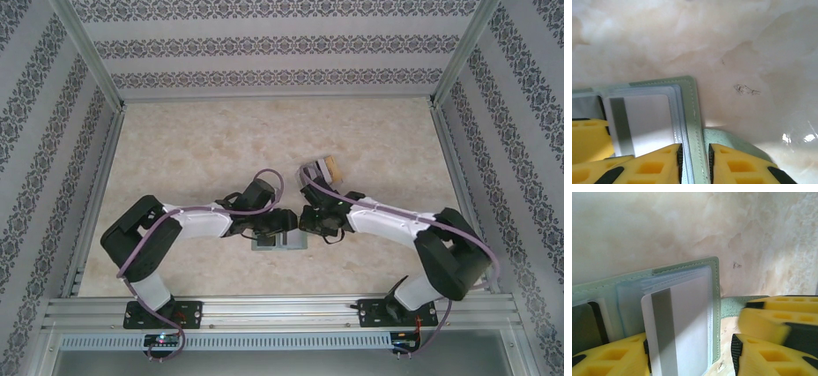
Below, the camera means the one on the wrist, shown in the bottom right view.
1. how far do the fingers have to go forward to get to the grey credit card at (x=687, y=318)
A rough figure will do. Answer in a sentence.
Along the tool axis, the grey credit card at (x=687, y=318) sits beyond the tool tip by 0.01 meters.
